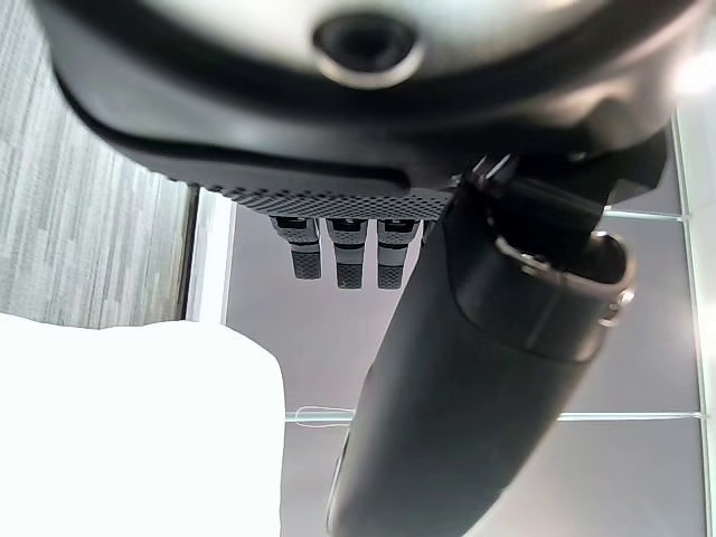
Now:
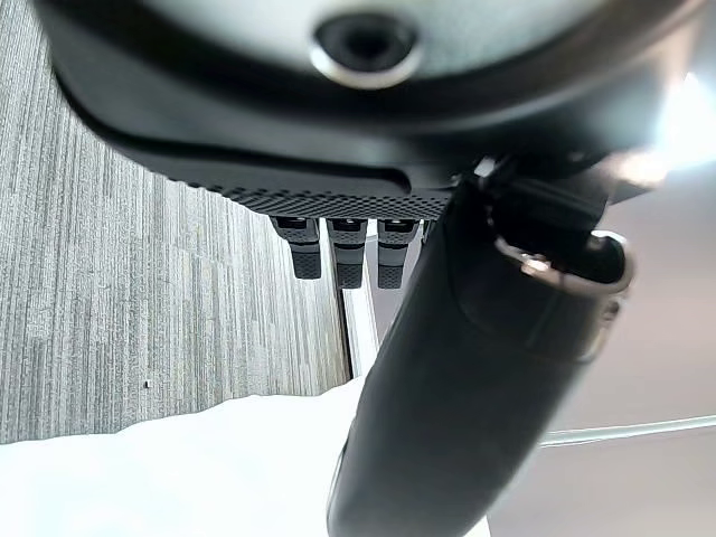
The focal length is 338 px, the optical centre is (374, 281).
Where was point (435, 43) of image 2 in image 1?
moved
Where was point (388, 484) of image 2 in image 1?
moved
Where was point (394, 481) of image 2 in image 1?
moved
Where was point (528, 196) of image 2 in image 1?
on the gripper
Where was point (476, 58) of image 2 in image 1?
moved
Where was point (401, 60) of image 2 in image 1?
moved
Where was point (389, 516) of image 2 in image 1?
moved
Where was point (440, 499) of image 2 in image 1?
on the gripper
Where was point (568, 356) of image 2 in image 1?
on the gripper
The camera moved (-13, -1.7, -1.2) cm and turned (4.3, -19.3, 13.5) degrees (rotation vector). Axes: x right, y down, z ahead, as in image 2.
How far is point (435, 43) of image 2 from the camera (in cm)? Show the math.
Match in image 1: it moved, so can't triangulate
Estimated depth ≈ 4.5 cm
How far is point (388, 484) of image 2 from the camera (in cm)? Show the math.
Match in image 1: it moved, so can't triangulate
Estimated depth ≈ 8.3 cm
